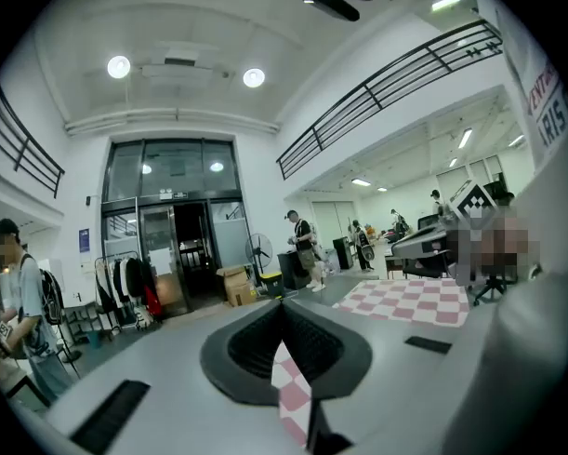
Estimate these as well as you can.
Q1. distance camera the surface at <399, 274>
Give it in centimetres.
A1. 216.4 centimetres

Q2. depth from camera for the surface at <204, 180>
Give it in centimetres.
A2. 334.0 centimetres

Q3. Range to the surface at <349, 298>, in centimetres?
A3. 68.4 centimetres

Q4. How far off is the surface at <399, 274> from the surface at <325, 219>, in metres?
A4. 3.564 metres

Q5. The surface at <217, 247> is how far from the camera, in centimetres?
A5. 312.2 centimetres

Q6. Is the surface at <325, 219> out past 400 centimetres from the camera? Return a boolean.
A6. true

